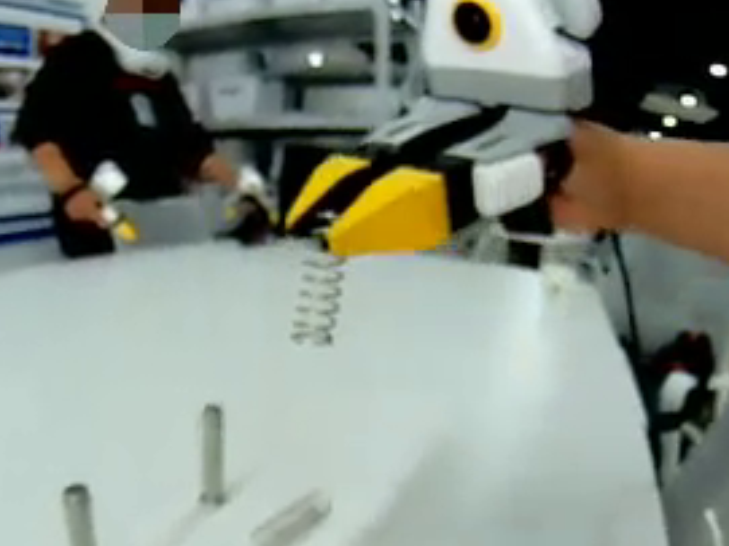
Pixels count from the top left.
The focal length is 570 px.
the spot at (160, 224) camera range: 156 cm
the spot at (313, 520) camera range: 29 cm
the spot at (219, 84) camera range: 278 cm
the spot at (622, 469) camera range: 40 cm
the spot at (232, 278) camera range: 105 cm
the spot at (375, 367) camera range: 58 cm
